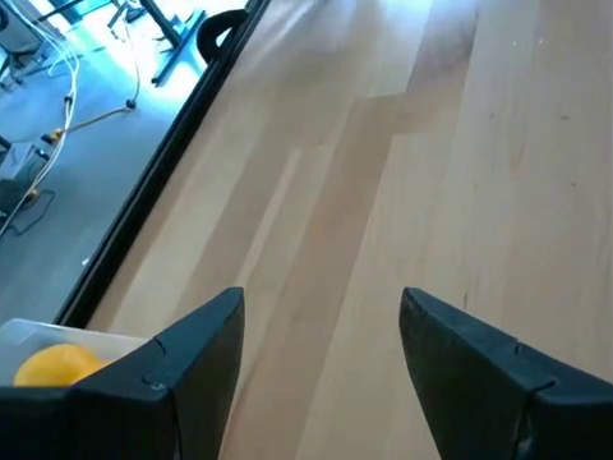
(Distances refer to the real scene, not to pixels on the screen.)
The direct distance between pixel x=17, y=187 and pixel x=217, y=438 works out to 331.6 centimeters.
The direct distance between pixel x=422, y=183 and pixel x=508, y=337 works out to 23.1 centimeters.
The direct distance between pixel x=331, y=196 and pixel x=87, y=67 works out to 403.2 centimeters.
The distance from the camera to pixel x=87, y=67 is 355.9 centimeters.
The distance from the camera to pixel x=508, y=337 comes out to 7.7 centimeters.
Depth comparison of pixel x=422, y=183 and pixel x=30, y=394: the farther is pixel x=422, y=183.
